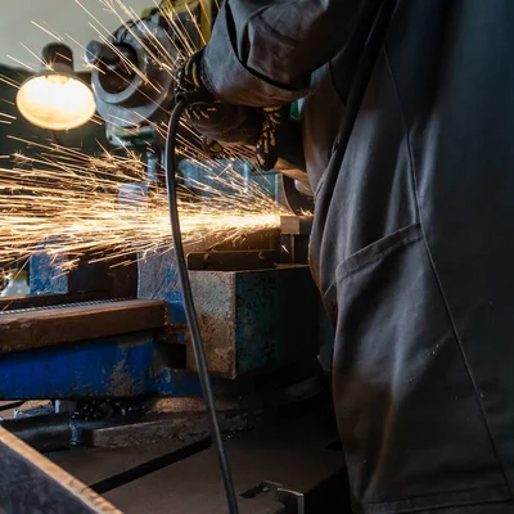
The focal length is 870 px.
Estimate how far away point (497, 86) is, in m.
0.81
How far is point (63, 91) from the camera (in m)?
1.60
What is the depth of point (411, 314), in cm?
83.5
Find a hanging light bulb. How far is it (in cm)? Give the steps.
Position in the image: (57, 93)
Opposite edges: (54, 43), (58, 129)
Apparent size = √((58 - 54)² + (129 - 43)²) = 86 px
True size ≈ 16.0 cm
Depth = focal length × true size / apparent size = 870 × 16.0 / 86 = 161.9 cm
